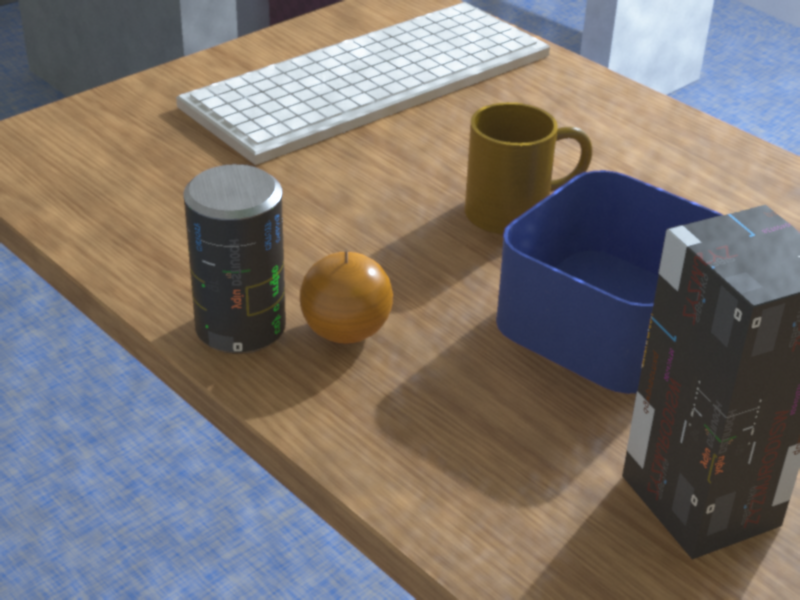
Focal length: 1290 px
how far the bin at pixel (600, 251) from the box at pixel (721, 382)
Answer in inches. Roughly is fine. Number only.
13

I'm wondering how far the spot at (37, 10) is from the keyboard at pixel (358, 81). Answer in inches. Roughly is fine. Number only.
79

Which lies at the greater depth: the keyboard at pixel (358, 81) or the box at pixel (721, 382)?
keyboard

distance the can at pixel (236, 258) and the spot at (78, 209)
Answer in inches. Roughly is fine. Number only.
10

